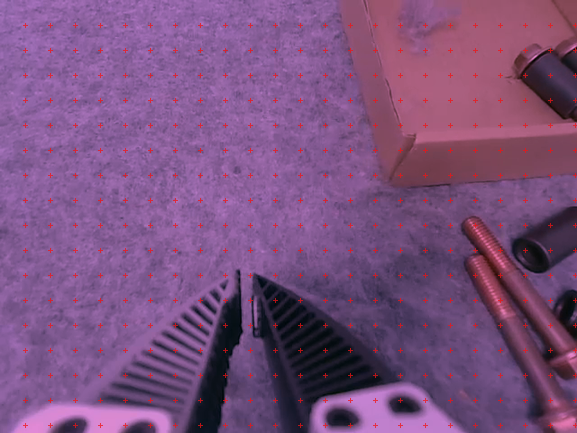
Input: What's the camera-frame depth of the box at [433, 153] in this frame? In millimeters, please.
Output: 167mm
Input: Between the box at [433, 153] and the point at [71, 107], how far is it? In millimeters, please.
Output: 181mm
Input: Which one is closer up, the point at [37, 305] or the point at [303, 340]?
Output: the point at [303, 340]
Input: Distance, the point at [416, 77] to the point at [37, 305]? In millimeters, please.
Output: 212mm
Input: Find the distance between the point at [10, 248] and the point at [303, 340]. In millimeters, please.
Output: 151mm
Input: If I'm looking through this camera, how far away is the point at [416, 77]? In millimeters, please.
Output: 220mm
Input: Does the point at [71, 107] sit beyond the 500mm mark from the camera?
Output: no
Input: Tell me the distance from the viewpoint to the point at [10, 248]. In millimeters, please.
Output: 178mm
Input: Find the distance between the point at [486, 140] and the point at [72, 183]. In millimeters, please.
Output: 185mm
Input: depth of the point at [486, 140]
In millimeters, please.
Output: 165mm
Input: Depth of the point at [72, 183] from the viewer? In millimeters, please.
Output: 193mm
